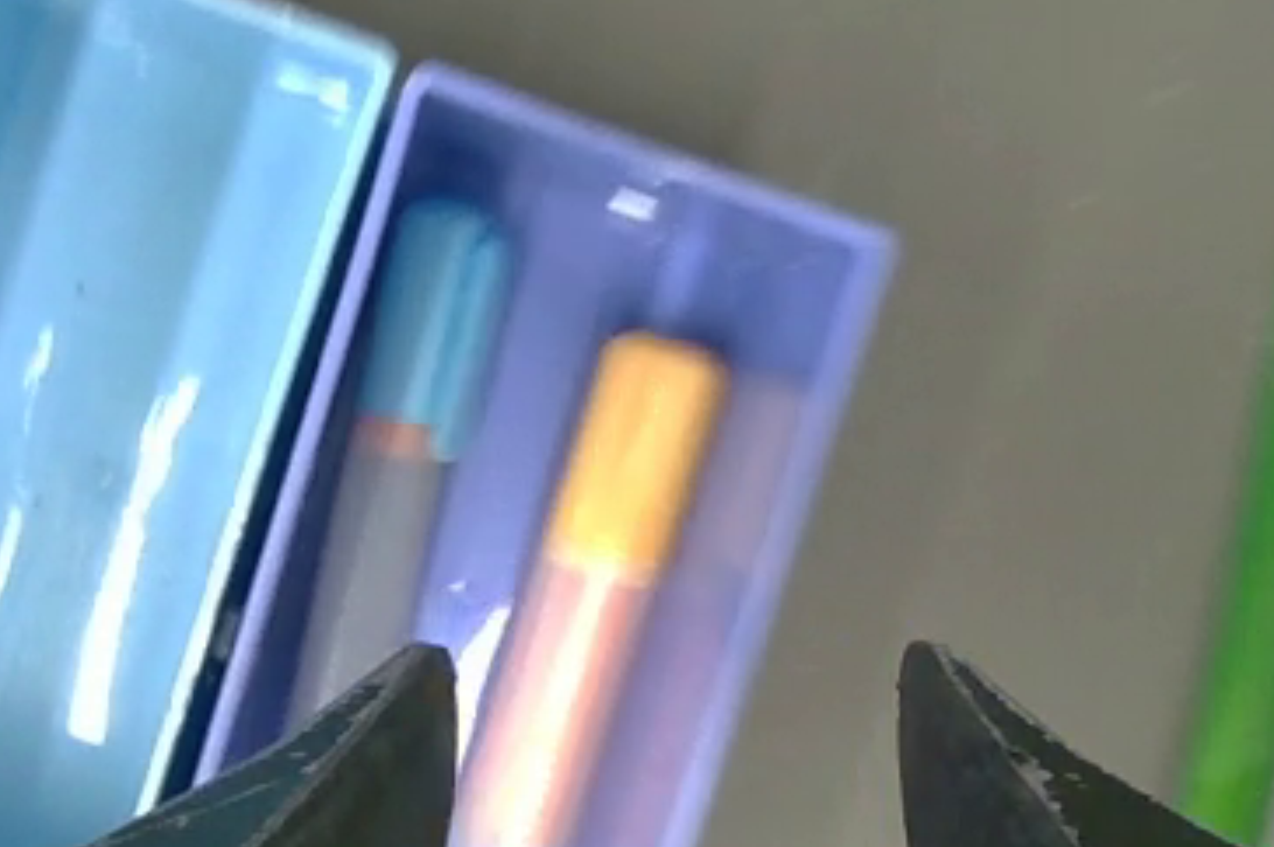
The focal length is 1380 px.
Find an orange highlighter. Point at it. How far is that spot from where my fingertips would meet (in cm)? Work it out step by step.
Where the fingertips would meet: pixel (676, 677), depth ~ 14.9 cm
Orange highlighter: pixel (659, 390), depth ~ 25.9 cm
Ahead = object depth - fingertip depth = 25.9 - 14.9 = 11.0 cm
Right of the fingertips ~ -0.6 cm
Down from the fingertips ~ -3.9 cm
Distance = sqrt(ahead**2 + right**2 + down**2) = sqrt(11.0**2 + (-0.6)**2 + (-3.9)**2) = 11.7 cm
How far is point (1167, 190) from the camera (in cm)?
28.7
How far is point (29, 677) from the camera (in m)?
0.26
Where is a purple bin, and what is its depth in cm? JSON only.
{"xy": [628, 236], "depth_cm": 27.0}
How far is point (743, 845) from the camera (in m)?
0.29
